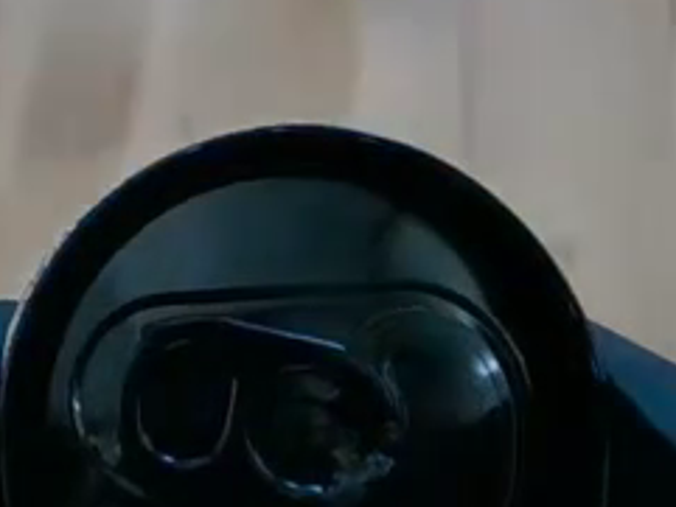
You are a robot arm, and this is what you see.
I'd like the distance from the camera to the spot at x=455, y=18. Reply in plain English. Answer: The camera is separated from the spot at x=455, y=18 by 42.3 cm.
Next: the spot at x=382, y=228 or the spot at x=368, y=46, which is closer to the camera? Reply in plain English. Answer: Of the spot at x=382, y=228 and the spot at x=368, y=46, the lower depth value goes to the spot at x=382, y=228.
Give me the depth of the black can at x=298, y=401. Reply in plain English. Answer: The range from the camera to the black can at x=298, y=401 is 8.3 cm.
What's the camera depth reading for the spot at x=374, y=390? Reply in plain English. Answer: The distance from the camera to the spot at x=374, y=390 comes out to 8.5 cm.
how far is it the black can at x=298, y=401 to the spot at x=455, y=18
Reply in plain English. Answer: Measured point to point, the black can at x=298, y=401 and the spot at x=455, y=18 are 36.4 cm apart.
